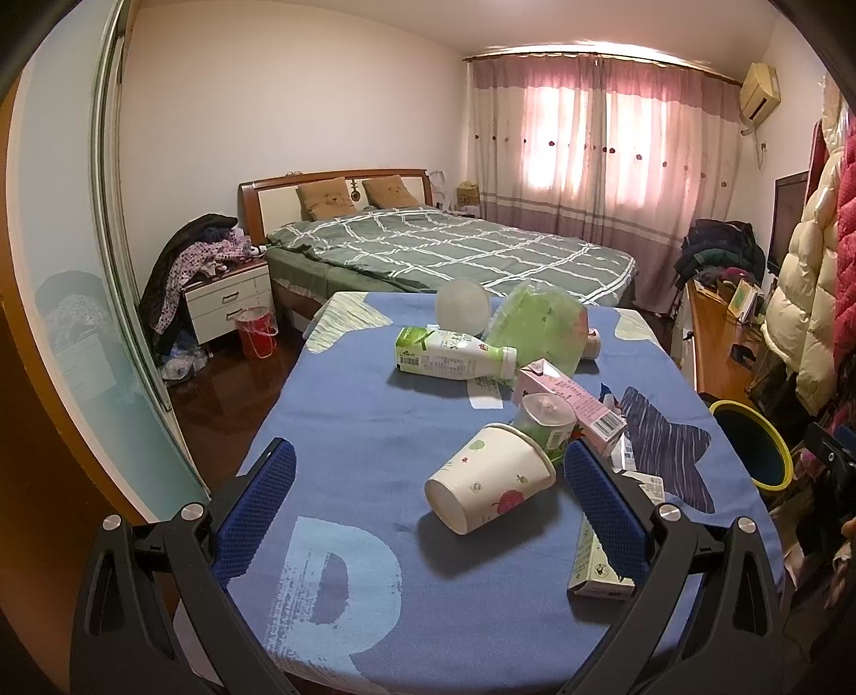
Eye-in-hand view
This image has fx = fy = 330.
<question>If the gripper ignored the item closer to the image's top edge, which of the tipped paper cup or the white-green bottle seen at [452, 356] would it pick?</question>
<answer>the tipped paper cup</answer>
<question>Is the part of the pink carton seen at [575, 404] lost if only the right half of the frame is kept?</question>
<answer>no</answer>
